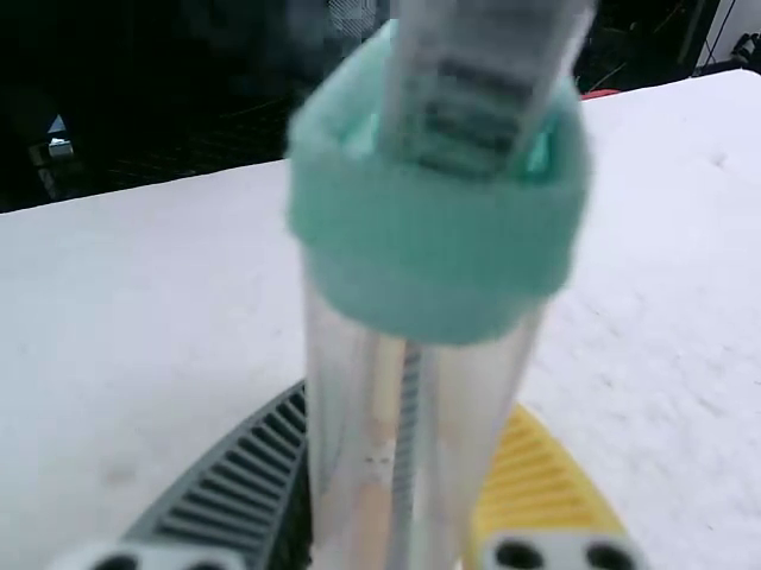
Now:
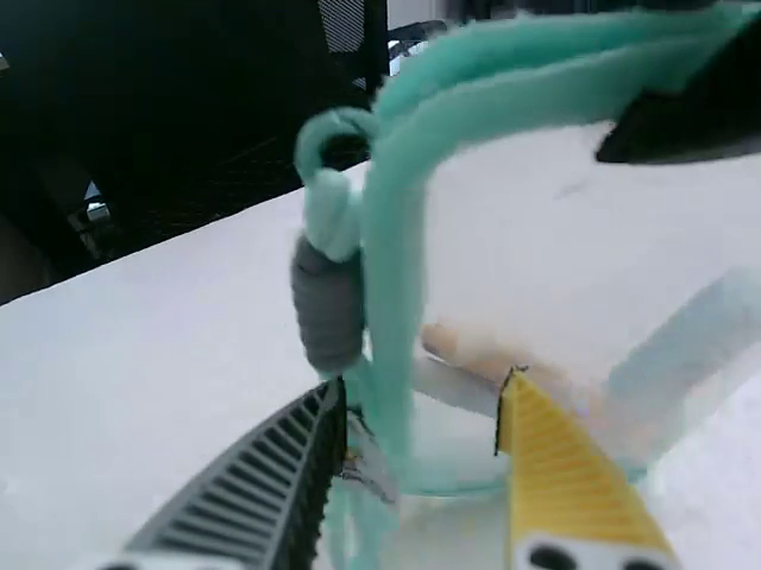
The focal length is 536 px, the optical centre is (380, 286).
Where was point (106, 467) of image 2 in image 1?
[13, 448]
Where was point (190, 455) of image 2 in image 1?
[113, 448]
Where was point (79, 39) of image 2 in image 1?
out of view
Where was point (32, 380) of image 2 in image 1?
out of view
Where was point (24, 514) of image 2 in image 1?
out of view
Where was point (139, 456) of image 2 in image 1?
[54, 441]
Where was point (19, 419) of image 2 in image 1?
out of view
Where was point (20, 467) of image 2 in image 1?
out of view
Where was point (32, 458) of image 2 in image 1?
out of view
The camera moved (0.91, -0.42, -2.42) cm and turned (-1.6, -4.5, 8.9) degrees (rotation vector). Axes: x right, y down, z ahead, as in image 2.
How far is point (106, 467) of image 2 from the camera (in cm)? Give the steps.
In image 1: (13, 448)
Lens distortion: small
Corrected for the turn = (13, 448) rotated by (1.6, 4.5, -8.9) degrees = (101, 473)
Shift in y = 473 - 467 = 6 px, too small to triangulate
Estimated depth ≈ 30.8 cm
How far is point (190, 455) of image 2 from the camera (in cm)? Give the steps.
In image 1: (113, 448)
Lens distortion: small
Corrected for the turn = (113, 448) rotated by (1.6, 4.5, -8.9) degrees = (191, 461)
Shift in y = 461 - 455 = 6 px, too small to triangulate
Estimated depth ≈ 30.5 cm
